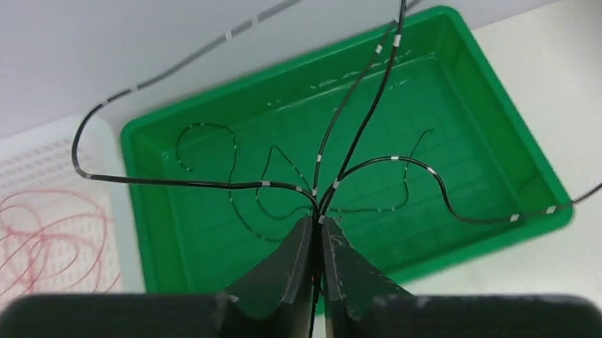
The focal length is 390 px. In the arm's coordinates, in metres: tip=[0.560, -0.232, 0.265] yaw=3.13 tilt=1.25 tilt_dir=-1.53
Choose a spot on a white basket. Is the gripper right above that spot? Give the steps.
White basket: at (67, 230)
Where the gripper would land: (343, 290)
Gap right in the picture ~ -0.312 m
Gap up in the picture ~ 0.072 m
Picture right, in the arm's axes = (cos(yaw), sin(yaw)) = (cos(3.13), sin(3.13)) = (-1.000, 0.012)
Picture up, in the arm's axes = (-sin(yaw), cos(yaw)) = (-0.012, -1.000)
Move = gap right * picture right + gap up * picture up = -0.312 * (-1.000, 0.012) + 0.072 * (-0.012, -1.000) = (0.311, -0.076) m
Target = tip + move = (0.560, -0.232) + (0.311, -0.076) = (0.871, -0.308) m
Length of the move = sqrt(0.311**2 + (-0.076)**2) = 0.320 m
Lined up (within 0.02 m)? 0.320 >= 0.02, so no
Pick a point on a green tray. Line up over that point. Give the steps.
Green tray: at (445, 90)
Where the gripper would land: (343, 290)
Gap right in the picture ~ 0.124 m
Gap up in the picture ~ 0.215 m
Picture right, in the arm's axes = (cos(yaw), sin(yaw)) = (cos(3.13), sin(3.13)) = (-1.000, 0.012)
Picture up, in the arm's axes = (-sin(yaw), cos(yaw)) = (-0.012, -1.000)
Move = gap right * picture right + gap up * picture up = 0.124 * (-1.000, 0.012) + 0.215 * (-0.012, -1.000) = (-0.127, -0.214) m
Target = tip + move = (0.560, -0.232) + (-0.127, -0.214) = (0.433, -0.446) m
Length of the move = sqrt((-0.127)**2 + (-0.214)**2) = 0.249 m
Already lined up (within 0.02 m)? 0.249 >= 0.02, so no
